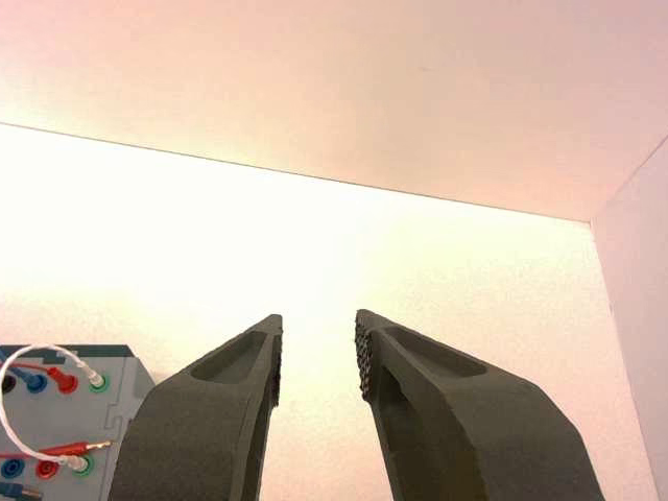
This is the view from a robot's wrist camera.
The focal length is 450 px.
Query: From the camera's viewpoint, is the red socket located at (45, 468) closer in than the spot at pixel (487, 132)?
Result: Yes
